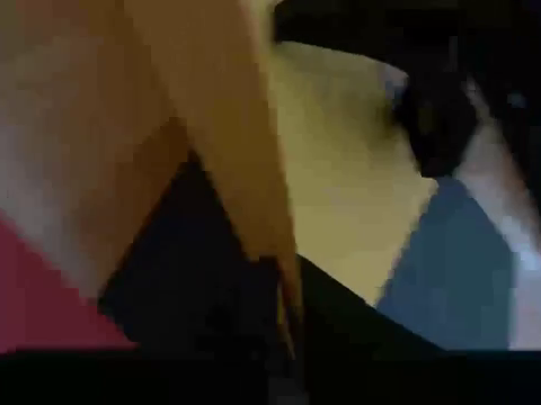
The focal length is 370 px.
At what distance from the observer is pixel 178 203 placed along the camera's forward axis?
0.13 meters

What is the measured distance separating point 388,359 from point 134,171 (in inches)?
4.09

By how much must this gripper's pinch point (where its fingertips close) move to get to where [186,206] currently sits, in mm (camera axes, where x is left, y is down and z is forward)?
(33, -18, 22)

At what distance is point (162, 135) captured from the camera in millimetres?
132

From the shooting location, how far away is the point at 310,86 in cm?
17.8

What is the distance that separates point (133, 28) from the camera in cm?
13.0

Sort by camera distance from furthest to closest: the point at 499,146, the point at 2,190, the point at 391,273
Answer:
1. the point at 499,146
2. the point at 391,273
3. the point at 2,190

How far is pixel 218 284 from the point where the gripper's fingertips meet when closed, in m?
0.04

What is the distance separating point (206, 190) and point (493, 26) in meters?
0.14

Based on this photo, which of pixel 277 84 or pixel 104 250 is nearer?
pixel 104 250

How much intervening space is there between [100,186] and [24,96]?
0.04 m

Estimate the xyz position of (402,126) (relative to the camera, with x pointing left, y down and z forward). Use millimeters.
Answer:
(-79, -46, 227)

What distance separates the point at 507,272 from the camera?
339 millimetres

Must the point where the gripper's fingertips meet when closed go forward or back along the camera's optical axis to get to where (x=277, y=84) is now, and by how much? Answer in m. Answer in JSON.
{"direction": "forward", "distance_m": 0.054}

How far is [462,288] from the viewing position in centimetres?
27.6

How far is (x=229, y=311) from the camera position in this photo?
0.220 feet

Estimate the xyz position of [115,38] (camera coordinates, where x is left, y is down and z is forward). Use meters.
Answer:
(0.055, -0.058, 0.125)

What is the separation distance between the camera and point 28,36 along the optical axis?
0.11m

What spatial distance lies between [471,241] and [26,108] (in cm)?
30.7

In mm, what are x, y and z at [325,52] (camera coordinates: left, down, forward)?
(-28, -77, 190)

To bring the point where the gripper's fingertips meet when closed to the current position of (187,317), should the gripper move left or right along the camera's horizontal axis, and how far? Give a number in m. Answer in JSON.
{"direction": "left", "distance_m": 0.031}

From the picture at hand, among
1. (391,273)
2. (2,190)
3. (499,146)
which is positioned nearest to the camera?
(2,190)

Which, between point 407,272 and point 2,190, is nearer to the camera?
point 2,190

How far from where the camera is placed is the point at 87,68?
0.12 metres

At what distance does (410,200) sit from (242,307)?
18.5cm

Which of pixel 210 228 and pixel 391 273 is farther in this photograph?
pixel 391 273
